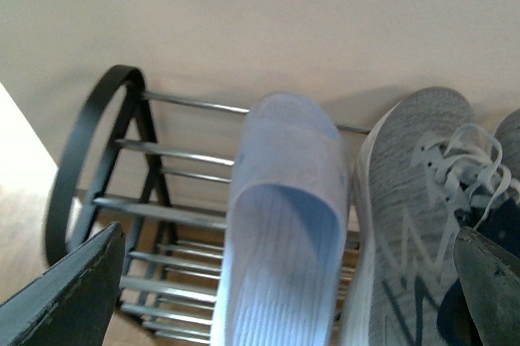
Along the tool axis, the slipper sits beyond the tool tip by 162 millimetres.
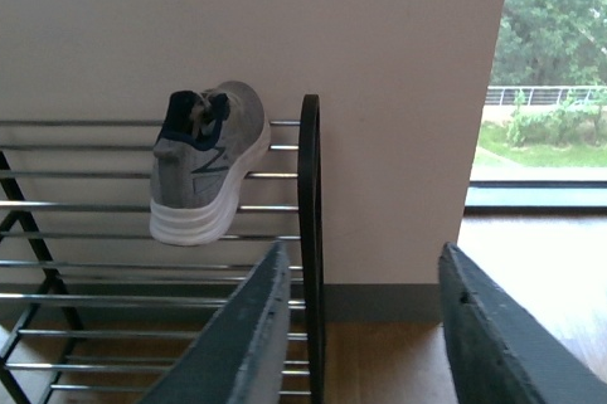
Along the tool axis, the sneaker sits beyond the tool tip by 321 millimetres.
